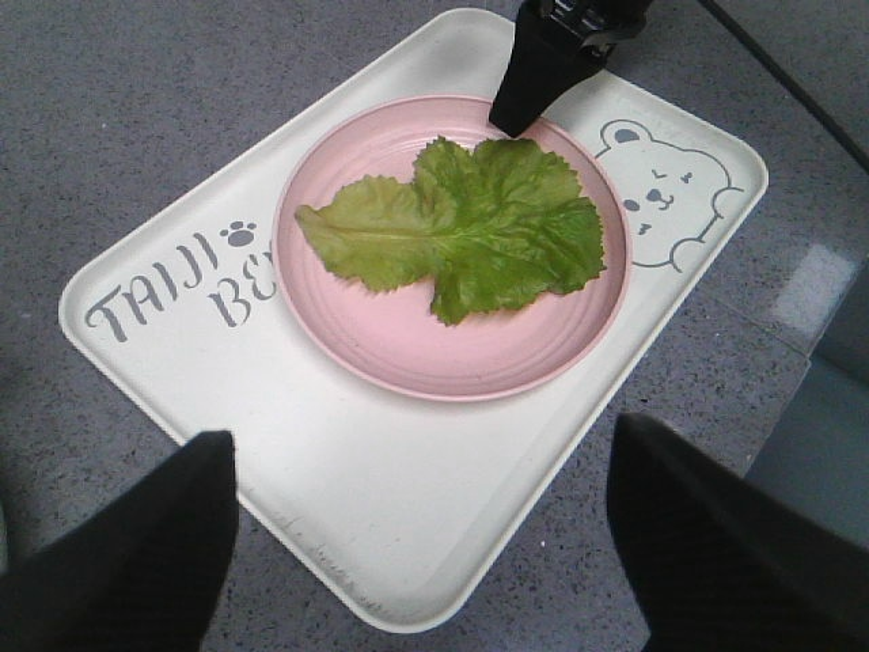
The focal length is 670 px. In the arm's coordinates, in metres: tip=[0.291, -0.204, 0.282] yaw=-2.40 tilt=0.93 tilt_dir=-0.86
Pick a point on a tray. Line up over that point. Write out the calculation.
Tray: pixel (394, 492)
Where the gripper would land: (387, 613)
Error right in the picture ~ 0.002 m
Error up in the picture ~ 0.052 m
Picture right, in the arm's axes = (cos(yaw), sin(yaw)) = (cos(-2.40), sin(-2.40)) = (-0.737, -0.675)
Picture up, in the arm's axes = (-sin(yaw), cos(yaw)) = (0.675, -0.737)
Move = error right * picture right + error up * picture up = 0.002 * (-0.737, -0.675) + 0.052 * (0.675, -0.737) = (0.034, -0.040) m
Goal = tip + move = (0.291, -0.204) + (0.034, -0.040) = (0.325, -0.244) m
Distance to move = sqrt(0.034**2 + (-0.040)**2) = 0.052 m
Lined up before the move (within 0.02 m)? 0.052 >= 0.02, so no
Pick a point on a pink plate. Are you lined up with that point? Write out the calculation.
Pink plate: pixel (384, 336)
Where the gripper would land: (387, 613)
Error right in the picture ~ -0.005 m
Error up in the picture ~ 0.140 m
Picture right, in the arm's axes = (cos(yaw), sin(yaw)) = (cos(-2.40), sin(-2.40)) = (-0.737, -0.675)
Picture up, in the arm's axes = (-sin(yaw), cos(yaw)) = (0.675, -0.737)
Move = error right * picture right + error up * picture up = -0.005 * (-0.737, -0.675) + 0.140 * (0.675, -0.737) = (0.098, -0.100) m
Goal = tip + move = (0.291, -0.204) + (0.098, -0.100) = (0.389, -0.304) m
Distance to move = sqrt(0.098**2 + (-0.100)**2) = 0.140 m
Lined up (within 0.02 m)? 0.140 >= 0.02, so no
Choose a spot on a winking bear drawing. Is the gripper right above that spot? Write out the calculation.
Winking bear drawing: pixel (671, 186)
Where the gripper would land: (387, 613)
Error right in the picture ~ 0.179 m
Error up in the picture ~ 0.254 m
Picture right, in the arm's axes = (cos(yaw), sin(yaw)) = (cos(-2.40), sin(-2.40)) = (-0.737, -0.675)
Picture up, in the arm's axes = (-sin(yaw), cos(yaw)) = (0.675, -0.737)
Move = error right * picture right + error up * picture up = 0.179 * (-0.737, -0.675) + 0.254 * (0.675, -0.737) = (0.040, -0.308) m
Goal = tip + move = (0.291, -0.204) + (0.040, -0.308) = (0.331, -0.512) m
Distance to move = sqrt(0.040**2 + (-0.308)**2) = 0.311 m
Lined up (within 0.02 m)? 0.311 >= 0.02, so no
